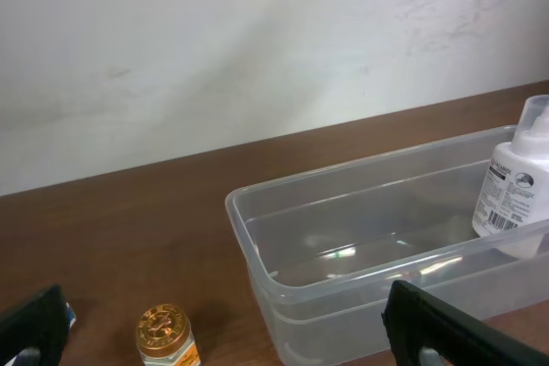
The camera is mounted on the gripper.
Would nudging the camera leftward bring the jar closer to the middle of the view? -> Yes.
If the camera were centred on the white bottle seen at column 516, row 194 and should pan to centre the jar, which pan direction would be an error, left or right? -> Right.
